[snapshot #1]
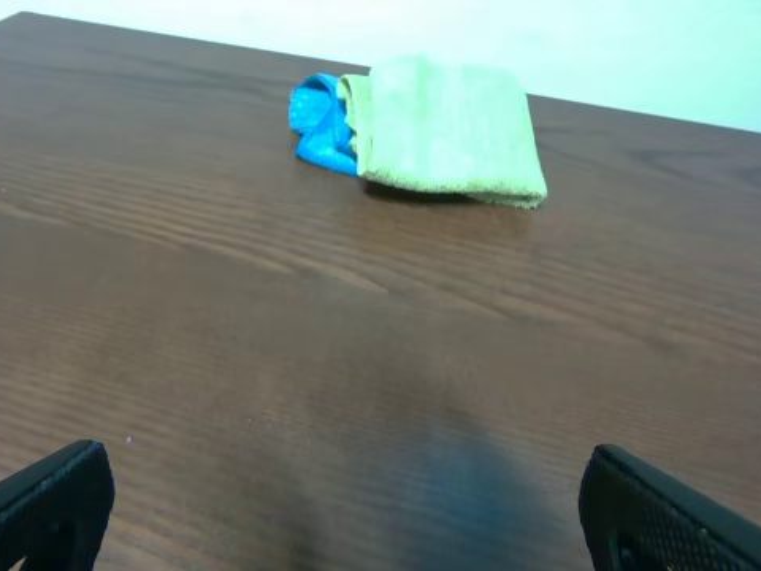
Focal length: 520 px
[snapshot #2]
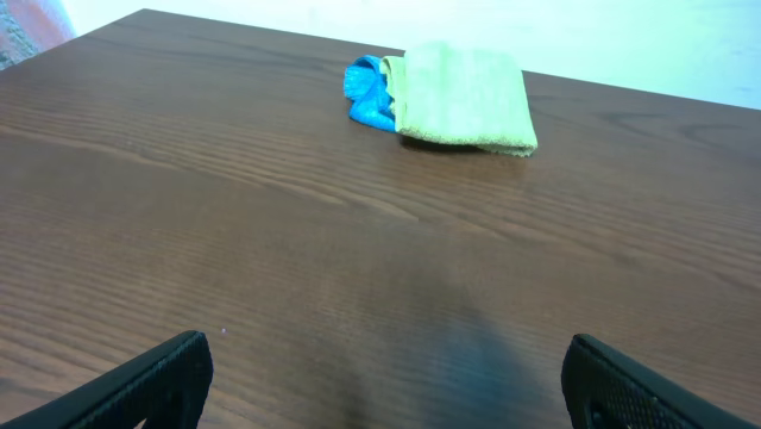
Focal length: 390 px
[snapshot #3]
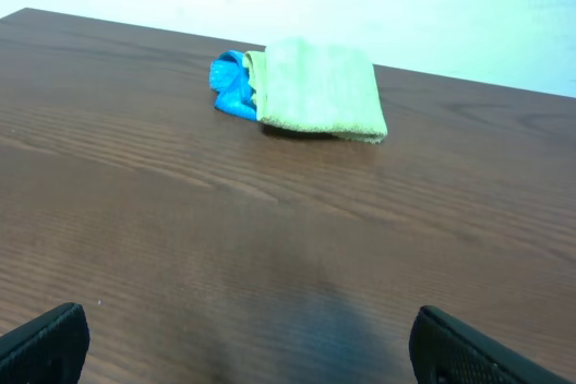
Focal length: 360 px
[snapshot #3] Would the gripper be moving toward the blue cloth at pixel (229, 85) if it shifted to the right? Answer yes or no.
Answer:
no
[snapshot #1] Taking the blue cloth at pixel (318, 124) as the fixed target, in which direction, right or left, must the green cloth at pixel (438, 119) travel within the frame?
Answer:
left
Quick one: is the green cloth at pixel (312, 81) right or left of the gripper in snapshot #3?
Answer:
right
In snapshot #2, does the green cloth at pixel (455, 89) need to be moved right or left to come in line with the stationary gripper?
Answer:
left
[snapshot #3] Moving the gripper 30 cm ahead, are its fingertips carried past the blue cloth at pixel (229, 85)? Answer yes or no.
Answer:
no
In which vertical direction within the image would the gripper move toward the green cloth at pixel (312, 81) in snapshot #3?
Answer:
up
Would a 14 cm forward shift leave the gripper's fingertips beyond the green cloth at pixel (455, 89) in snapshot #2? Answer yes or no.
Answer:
no
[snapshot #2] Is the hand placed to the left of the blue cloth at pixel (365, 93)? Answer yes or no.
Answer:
no
